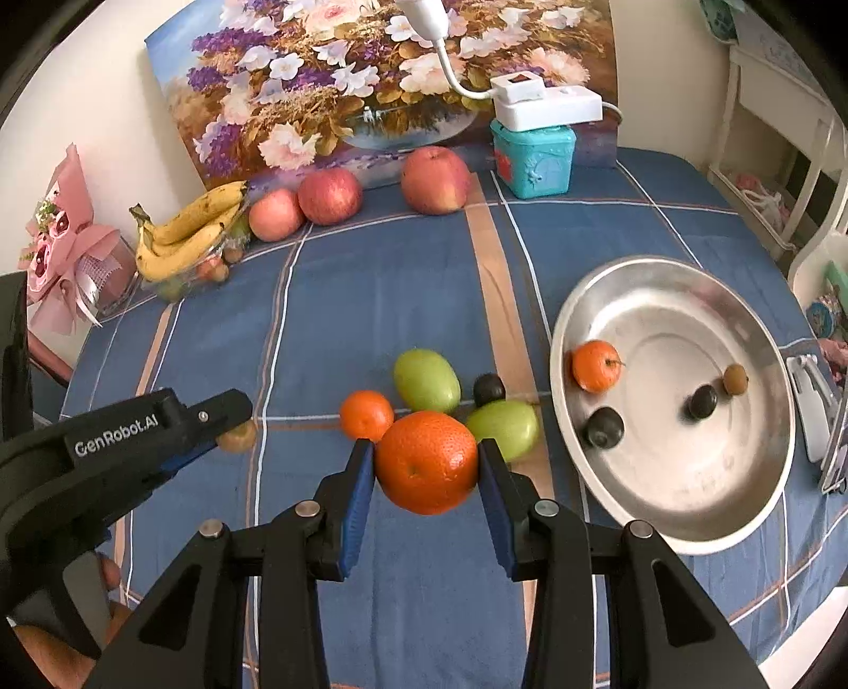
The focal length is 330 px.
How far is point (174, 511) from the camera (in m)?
0.221
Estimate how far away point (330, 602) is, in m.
0.173
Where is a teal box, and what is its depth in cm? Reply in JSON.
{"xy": [532, 159], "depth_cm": 27.8}
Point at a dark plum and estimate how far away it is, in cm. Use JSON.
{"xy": [489, 389], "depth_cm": 20.9}
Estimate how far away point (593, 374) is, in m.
0.193
